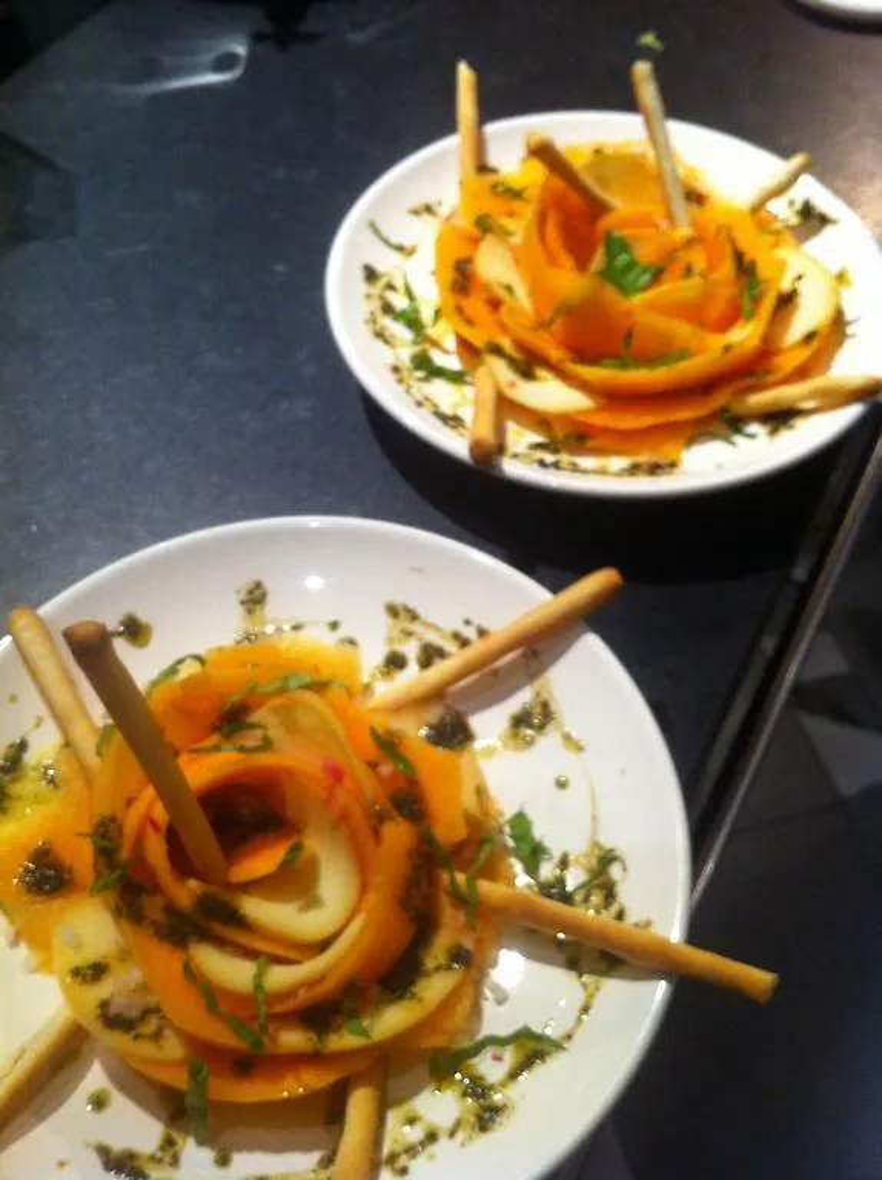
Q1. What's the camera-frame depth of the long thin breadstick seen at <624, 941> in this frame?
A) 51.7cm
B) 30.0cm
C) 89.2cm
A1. A

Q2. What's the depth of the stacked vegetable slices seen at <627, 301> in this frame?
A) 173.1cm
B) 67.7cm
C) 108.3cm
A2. B

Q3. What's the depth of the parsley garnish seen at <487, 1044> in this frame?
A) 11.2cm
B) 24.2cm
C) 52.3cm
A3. C

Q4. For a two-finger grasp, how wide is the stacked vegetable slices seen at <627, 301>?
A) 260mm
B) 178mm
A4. B

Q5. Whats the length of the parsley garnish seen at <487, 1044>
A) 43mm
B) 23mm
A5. A

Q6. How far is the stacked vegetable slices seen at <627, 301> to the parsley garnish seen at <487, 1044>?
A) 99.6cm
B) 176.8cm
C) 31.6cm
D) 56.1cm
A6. C

